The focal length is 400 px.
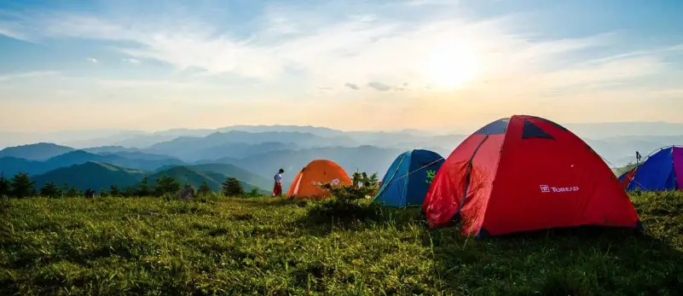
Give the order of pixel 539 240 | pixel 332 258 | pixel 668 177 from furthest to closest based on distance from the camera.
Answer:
pixel 668 177 → pixel 539 240 → pixel 332 258

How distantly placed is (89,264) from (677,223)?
1258 centimetres

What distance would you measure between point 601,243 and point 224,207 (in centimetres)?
1111

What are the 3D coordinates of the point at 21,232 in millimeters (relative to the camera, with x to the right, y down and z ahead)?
(-7063, 1865, 8859)

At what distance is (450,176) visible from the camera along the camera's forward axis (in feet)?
36.5

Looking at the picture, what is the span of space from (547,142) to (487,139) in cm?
145

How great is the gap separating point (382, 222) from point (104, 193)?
14478mm

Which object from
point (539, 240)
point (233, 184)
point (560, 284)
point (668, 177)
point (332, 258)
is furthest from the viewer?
point (233, 184)

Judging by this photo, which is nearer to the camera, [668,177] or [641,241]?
[641,241]

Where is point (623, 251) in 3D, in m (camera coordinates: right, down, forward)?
(5.33, 1.95, 7.58)

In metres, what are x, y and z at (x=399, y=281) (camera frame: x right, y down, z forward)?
(0.90, 2.08, 6.23)

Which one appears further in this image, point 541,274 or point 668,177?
point 668,177

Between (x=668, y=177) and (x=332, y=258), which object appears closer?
(x=332, y=258)

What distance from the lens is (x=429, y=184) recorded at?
15562mm

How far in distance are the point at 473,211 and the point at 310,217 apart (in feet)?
14.6

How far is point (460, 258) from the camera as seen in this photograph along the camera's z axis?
7.25 meters

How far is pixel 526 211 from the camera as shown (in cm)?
894

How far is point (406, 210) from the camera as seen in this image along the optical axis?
1298cm

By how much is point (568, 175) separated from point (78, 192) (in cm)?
2019

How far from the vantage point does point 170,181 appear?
68.7 ft

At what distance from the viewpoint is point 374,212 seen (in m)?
11.8

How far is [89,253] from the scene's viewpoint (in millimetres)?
7535

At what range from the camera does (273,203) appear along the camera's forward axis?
1788 centimetres
